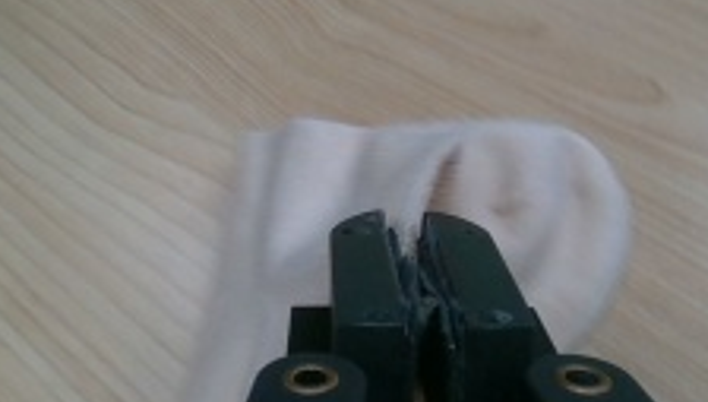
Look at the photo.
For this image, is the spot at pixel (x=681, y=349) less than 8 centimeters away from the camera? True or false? False
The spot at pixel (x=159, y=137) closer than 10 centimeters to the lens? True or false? False
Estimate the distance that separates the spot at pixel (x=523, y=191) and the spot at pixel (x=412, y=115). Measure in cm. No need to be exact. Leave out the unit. 5
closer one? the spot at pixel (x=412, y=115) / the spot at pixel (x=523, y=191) spot at pixel (x=523, y=191)
